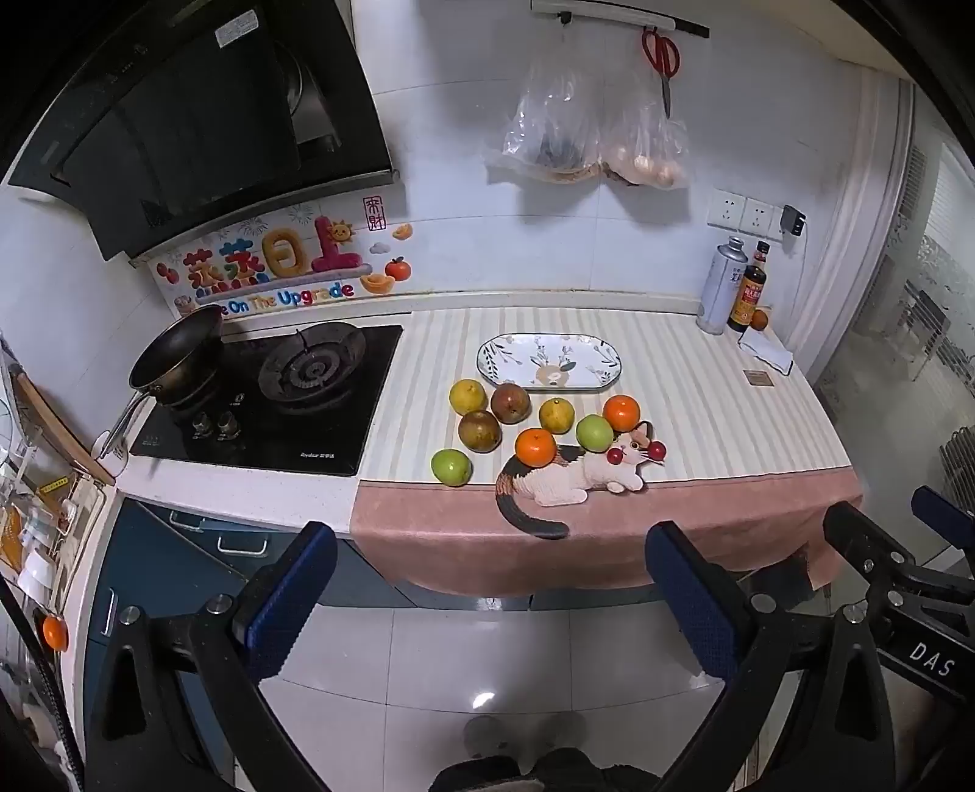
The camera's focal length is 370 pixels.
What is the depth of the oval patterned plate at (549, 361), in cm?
72.5
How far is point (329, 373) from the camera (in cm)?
72.0
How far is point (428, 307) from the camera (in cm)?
88.2
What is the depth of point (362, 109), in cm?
43.2
